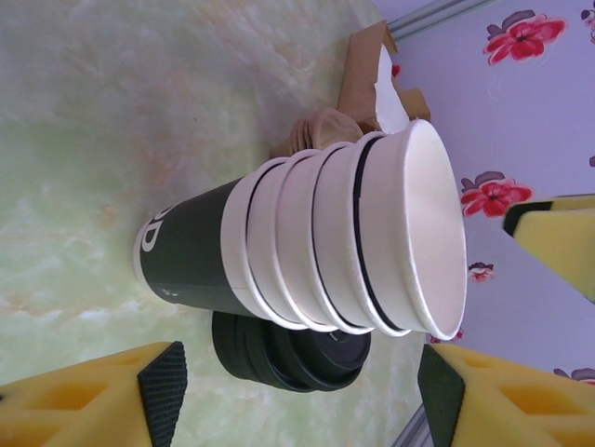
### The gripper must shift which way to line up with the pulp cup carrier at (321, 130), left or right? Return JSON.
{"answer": "right"}

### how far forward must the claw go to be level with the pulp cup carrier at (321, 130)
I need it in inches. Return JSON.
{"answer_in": 10.1}

